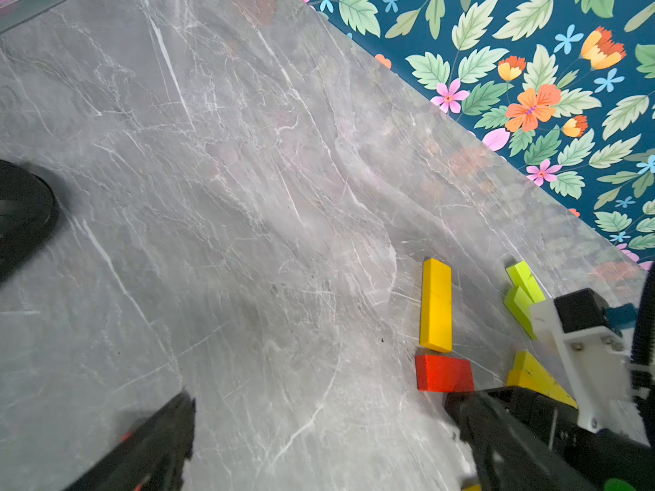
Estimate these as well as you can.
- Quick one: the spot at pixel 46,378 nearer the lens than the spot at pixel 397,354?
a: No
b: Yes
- b
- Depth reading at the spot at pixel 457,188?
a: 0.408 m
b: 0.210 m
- a
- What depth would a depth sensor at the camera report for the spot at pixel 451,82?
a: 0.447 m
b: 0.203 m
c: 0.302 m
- a
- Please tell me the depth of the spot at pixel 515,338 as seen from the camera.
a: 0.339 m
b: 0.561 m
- a
